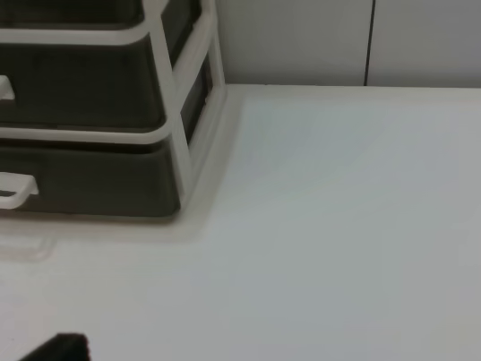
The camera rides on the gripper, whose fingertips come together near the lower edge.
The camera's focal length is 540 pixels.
Where does the handle @ 22,185 sit laterally compared with the fingertips? Round it. Spell it out.
Left twenty-two centimetres.
In the approach direction, what's the distance between the fingertips and the handle @ 22,185? Round it. Spell it out.
Thirty-four centimetres.
